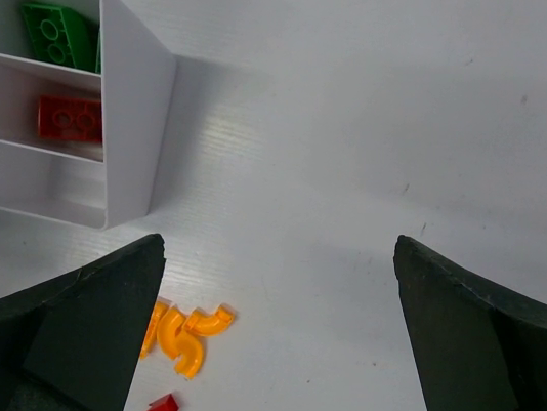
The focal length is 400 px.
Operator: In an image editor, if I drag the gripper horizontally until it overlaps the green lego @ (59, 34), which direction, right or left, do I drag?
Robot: left
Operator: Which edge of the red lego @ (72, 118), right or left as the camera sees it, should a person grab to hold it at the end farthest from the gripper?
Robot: left
